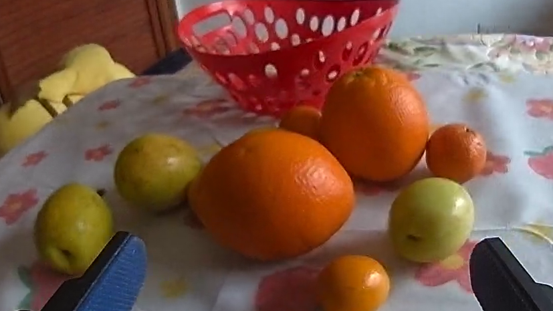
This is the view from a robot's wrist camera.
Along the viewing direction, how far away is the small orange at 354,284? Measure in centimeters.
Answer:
About 18.9 centimeters from the camera.
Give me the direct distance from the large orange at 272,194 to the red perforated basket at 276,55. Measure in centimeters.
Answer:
Just about 15.4 centimeters.
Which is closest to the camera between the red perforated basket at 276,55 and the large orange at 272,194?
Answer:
The large orange, it seems.
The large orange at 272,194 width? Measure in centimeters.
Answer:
I'd say 8.1 centimeters.
